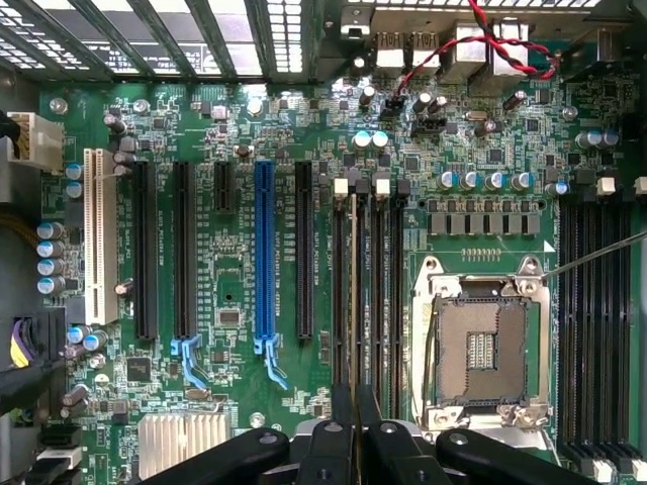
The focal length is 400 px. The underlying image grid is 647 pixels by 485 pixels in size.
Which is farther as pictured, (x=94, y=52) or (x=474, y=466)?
(x=94, y=52)

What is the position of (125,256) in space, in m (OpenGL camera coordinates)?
(-0.102, -0.005, -0.206)

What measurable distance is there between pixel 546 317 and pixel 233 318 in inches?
6.70

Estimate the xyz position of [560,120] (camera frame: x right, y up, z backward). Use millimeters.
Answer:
(131, 70, -217)

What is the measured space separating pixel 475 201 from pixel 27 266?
0.235 meters

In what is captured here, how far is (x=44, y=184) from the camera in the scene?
0.203 metres

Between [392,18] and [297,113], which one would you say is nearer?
[392,18]

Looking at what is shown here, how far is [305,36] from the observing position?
16.2 cm

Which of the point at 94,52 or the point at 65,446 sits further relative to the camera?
the point at 65,446

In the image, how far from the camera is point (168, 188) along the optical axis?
20.7cm

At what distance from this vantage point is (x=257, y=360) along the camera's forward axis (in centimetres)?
21.1

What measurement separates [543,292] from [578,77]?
0.117 meters

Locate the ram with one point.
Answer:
(351, 302)

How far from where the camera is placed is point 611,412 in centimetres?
21.8

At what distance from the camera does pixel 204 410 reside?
0.686 feet

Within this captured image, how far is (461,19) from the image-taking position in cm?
18.3

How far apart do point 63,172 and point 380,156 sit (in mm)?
166

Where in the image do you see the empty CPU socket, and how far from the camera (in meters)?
(484,349), 0.215 meters

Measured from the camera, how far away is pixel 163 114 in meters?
0.207
